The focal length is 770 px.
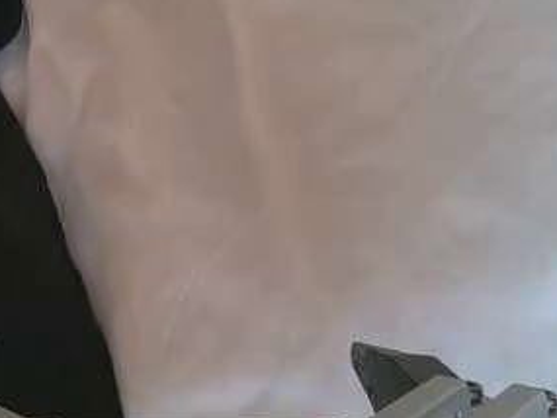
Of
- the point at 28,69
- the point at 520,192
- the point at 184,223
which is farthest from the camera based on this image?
the point at 28,69

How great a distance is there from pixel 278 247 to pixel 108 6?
0.171 meters

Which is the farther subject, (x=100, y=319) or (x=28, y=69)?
(x=28, y=69)

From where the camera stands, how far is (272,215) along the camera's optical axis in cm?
27.6

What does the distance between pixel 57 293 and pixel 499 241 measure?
17.0cm

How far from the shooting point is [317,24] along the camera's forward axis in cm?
29.7

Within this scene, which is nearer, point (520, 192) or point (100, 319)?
point (520, 192)

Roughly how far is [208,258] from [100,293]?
0.052 meters

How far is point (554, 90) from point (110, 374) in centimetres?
17.7

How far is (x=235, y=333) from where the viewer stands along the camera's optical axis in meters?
0.266

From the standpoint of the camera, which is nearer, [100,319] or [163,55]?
[100,319]

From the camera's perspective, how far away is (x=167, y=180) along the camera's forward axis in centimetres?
30.7

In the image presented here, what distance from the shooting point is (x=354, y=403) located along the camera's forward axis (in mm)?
241

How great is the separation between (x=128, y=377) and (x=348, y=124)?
0.121 metres

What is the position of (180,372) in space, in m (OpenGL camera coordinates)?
(-0.035, -0.057, -0.270)

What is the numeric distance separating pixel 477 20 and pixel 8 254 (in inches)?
8.37

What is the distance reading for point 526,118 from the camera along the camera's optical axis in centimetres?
24.4

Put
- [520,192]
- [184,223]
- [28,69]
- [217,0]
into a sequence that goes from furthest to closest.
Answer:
1. [28,69]
2. [217,0]
3. [184,223]
4. [520,192]

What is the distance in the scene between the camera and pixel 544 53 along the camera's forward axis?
248mm

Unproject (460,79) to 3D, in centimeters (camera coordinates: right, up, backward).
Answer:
(5.7, 4.2, -25.8)

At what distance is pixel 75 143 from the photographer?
1.132 feet

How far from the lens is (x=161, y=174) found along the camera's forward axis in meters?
0.310

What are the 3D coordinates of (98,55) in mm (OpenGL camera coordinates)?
(-86, 74, -358)
